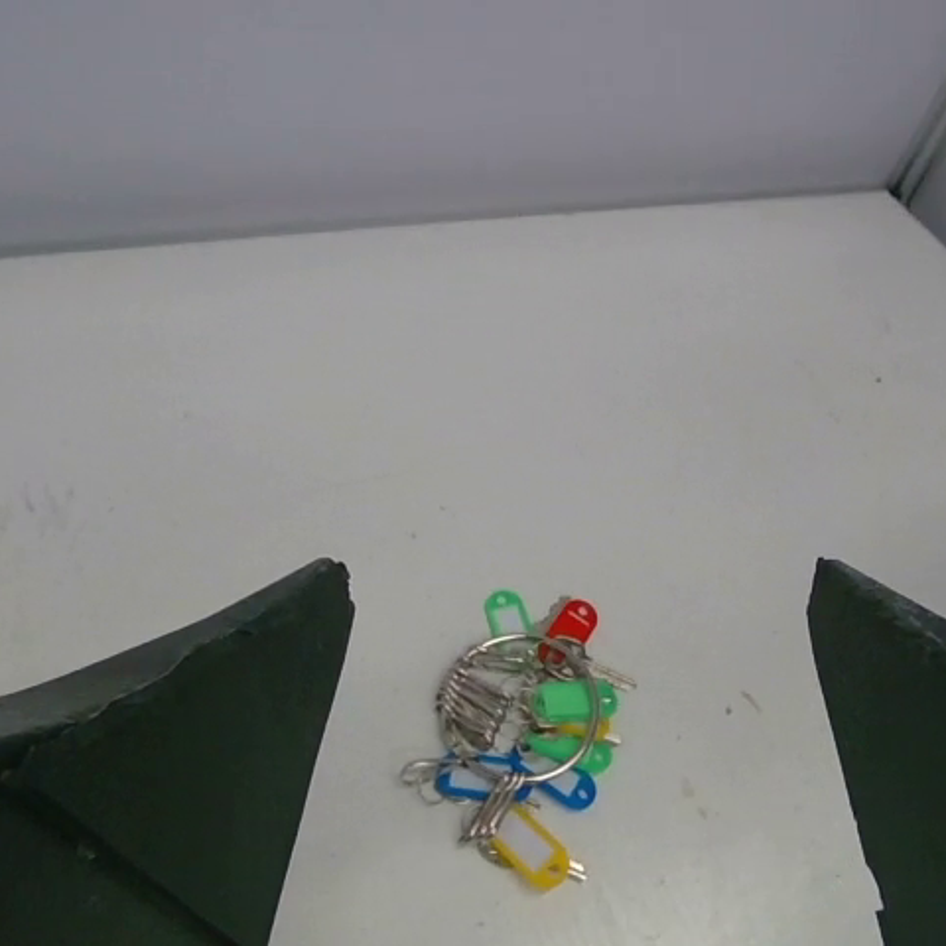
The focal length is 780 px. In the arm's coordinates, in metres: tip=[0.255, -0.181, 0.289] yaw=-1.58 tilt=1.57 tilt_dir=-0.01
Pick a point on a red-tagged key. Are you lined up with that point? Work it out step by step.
Red-tagged key: at (574, 621)
Going straight down, the gripper lands at: (460, 887)
Offset right in the image ≈ 0.050 m
Offset up in the image ≈ 0.142 m
Image right, in the arm's axes = (cos(yaw), sin(yaw)) = (cos(-1.58), sin(-1.58)) = (-0.009, -1.000)
Image up, in the arm's axes = (-sin(yaw), cos(yaw)) = (1.000, -0.009)
Move = offset right × image right + offset up × image up = 0.050 × (-0.009, -1.000) + 0.142 × (1.000, -0.009) = (0.142, -0.051) m
New position = tip + move = (0.255, -0.181) + (0.142, -0.051) = (0.397, -0.232) m
Length of the move = √(0.142² + (-0.051)²) = 0.151 m
Lined up (within 0.02 m)? 0.151 ≥ 0.02, so no
